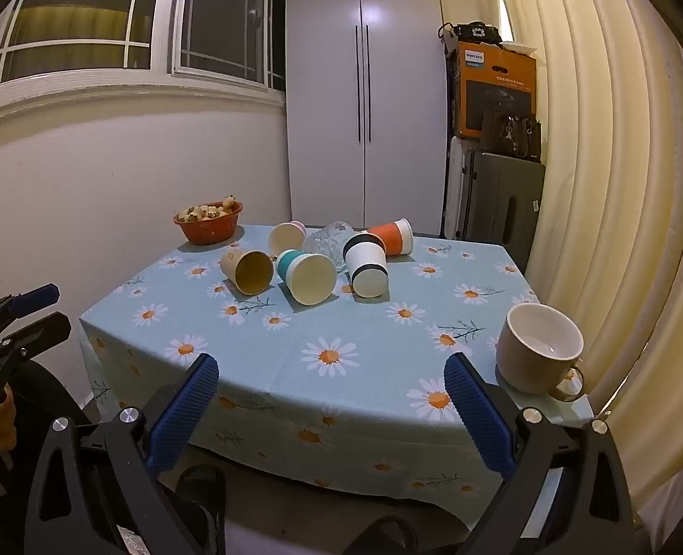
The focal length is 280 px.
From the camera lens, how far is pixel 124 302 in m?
0.405

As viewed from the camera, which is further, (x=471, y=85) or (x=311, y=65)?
(x=311, y=65)

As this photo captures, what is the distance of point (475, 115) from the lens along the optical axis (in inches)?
44.51

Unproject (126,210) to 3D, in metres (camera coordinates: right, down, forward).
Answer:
(-0.673, -0.213, 0.678)

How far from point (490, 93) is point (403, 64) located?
1.856ft

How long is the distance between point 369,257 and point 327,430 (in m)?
0.254

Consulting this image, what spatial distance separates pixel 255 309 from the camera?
0.403 metres

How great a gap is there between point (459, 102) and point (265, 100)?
1065 mm

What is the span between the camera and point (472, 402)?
0.083m

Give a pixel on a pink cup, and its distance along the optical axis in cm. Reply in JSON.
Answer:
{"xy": [287, 236], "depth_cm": 53.2}

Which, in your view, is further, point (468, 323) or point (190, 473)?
point (190, 473)

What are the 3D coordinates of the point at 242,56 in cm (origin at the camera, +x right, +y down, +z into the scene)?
(-51.9, -120.6, 111.1)

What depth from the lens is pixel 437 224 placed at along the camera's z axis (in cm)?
173.3

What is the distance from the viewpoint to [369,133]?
1.555 m

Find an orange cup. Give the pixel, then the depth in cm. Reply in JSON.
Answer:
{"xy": [395, 236], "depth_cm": 52.7}

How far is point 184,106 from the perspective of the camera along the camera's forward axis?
0.812 meters

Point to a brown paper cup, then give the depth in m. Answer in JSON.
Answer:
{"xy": [248, 271], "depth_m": 0.445}

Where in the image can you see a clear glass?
[328,243]

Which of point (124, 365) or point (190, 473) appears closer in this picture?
point (124, 365)

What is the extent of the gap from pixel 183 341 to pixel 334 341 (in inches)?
8.06

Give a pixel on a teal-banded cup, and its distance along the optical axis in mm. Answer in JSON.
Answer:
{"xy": [305, 275], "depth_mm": 394}

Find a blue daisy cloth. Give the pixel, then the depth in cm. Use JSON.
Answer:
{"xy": [333, 333], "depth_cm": 35.8}

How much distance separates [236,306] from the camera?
0.408 meters
